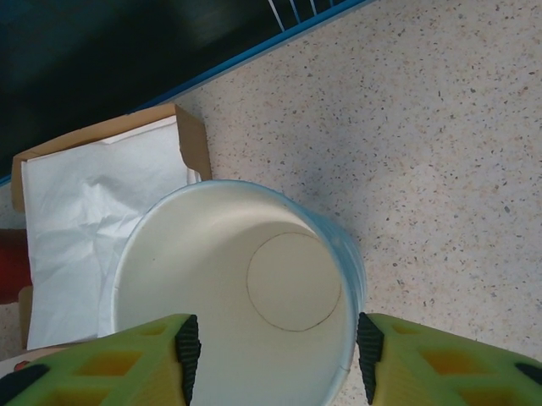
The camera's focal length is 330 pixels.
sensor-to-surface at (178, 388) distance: 7.8 centimeters
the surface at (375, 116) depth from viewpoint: 30.6 centimeters
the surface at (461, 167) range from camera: 28.1 centimeters
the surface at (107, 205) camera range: 32.5 centimeters
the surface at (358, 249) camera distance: 29.5 centimeters
